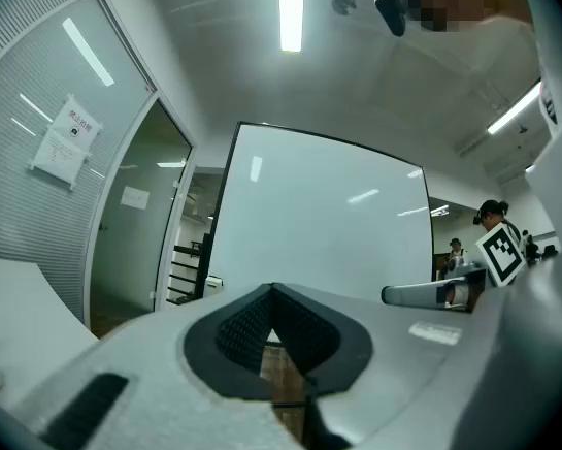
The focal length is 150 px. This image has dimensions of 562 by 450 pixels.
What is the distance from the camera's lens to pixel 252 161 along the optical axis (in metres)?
0.628

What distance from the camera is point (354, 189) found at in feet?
2.242

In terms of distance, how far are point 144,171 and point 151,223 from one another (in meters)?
0.543

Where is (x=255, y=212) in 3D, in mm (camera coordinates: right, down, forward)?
(-101, -50, 600)

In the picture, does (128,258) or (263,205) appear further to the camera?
(128,258)

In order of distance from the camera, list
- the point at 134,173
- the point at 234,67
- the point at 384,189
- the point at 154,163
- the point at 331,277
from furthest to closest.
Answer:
the point at 234,67 → the point at 154,163 → the point at 134,173 → the point at 384,189 → the point at 331,277

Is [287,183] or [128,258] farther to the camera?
[128,258]

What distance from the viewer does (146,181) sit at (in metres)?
1.152

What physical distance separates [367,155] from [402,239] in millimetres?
467

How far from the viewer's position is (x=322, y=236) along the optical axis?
0.626m

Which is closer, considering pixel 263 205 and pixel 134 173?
pixel 263 205

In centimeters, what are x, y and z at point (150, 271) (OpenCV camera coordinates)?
(-141.6, 55.4, 135.1)

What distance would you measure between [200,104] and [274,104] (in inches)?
42.93

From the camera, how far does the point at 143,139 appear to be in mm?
972

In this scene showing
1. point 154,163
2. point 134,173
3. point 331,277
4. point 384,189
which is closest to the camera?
point 331,277

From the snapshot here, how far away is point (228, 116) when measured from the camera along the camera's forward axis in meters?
2.053

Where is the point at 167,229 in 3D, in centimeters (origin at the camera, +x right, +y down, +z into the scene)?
(-133.5, 7.9, 156.9)

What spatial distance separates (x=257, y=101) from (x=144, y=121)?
1.597m

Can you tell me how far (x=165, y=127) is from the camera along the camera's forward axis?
1.192 meters

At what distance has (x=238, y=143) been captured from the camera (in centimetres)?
63.2

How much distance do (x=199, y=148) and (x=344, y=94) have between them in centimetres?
224.0

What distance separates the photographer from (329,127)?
2.193 meters

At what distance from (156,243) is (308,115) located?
107.00 inches
